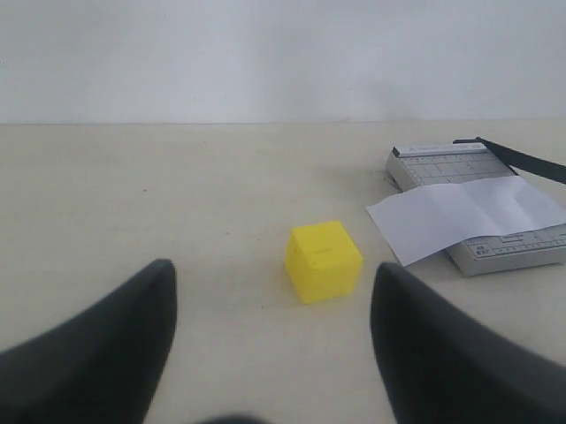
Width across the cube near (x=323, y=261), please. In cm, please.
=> 8.8 cm
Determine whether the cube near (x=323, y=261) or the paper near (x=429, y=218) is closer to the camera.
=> The cube
